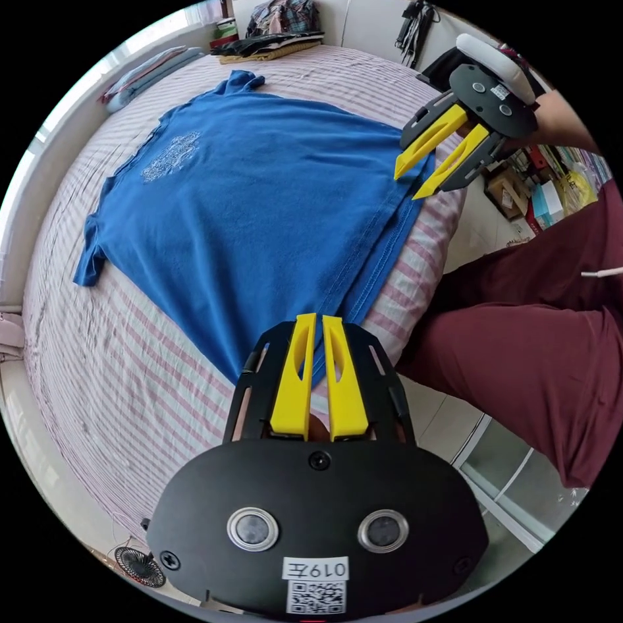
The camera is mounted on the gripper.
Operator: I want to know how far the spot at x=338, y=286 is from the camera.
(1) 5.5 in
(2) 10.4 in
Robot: 2
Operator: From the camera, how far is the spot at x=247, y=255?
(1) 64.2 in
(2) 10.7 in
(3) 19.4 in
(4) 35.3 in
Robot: 2
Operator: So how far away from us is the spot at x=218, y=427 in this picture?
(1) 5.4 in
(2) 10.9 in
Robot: 2
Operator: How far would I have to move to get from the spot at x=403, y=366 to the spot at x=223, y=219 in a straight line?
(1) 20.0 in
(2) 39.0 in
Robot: 1
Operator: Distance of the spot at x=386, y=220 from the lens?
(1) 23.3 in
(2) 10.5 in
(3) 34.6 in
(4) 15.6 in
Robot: 2
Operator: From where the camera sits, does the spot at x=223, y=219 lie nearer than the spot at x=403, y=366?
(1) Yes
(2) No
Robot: 1
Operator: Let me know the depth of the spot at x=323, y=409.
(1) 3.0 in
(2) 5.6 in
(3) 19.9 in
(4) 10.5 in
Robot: 4
